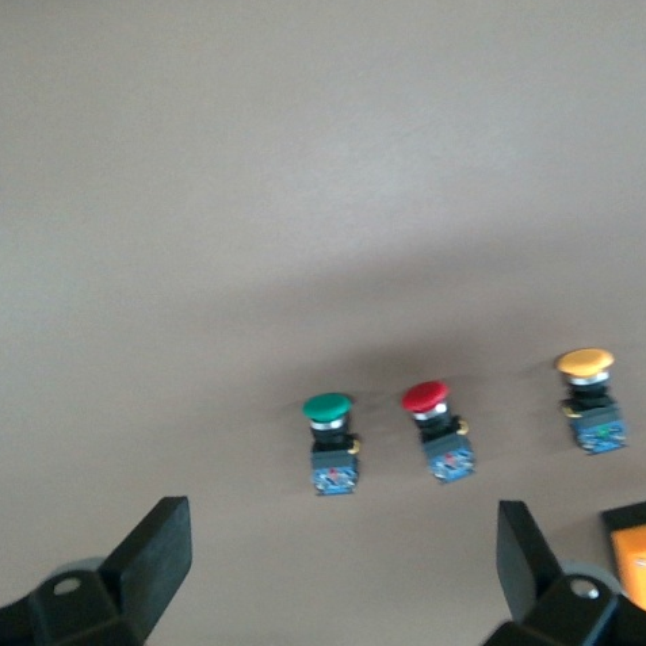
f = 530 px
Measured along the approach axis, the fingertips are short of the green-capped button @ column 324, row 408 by 0.25 m.
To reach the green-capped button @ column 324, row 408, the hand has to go left.
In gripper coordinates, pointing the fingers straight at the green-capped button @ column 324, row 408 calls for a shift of 0.03 m to the left and 0.04 m down.
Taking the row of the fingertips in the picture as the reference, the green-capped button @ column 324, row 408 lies above it.
